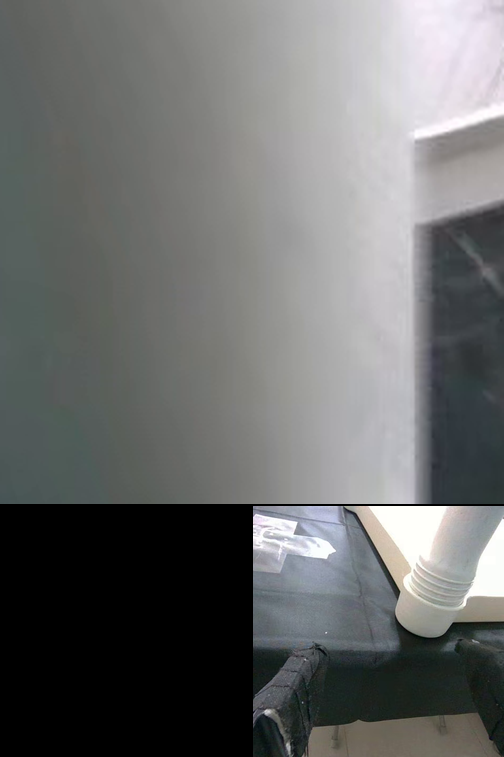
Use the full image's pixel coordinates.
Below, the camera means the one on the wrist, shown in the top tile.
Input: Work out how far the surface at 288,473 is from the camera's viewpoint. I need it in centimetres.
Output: Roughly 6.5 centimetres from the viewpoint.
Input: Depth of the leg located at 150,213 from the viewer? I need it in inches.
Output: Approximately 2.2 inches.
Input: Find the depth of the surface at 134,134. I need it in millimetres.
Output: Maybe 54 millimetres.
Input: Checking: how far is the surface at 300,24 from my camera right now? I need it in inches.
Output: I'd say 2.2 inches.
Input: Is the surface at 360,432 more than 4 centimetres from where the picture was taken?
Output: Yes.
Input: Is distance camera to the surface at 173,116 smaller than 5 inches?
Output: Yes.
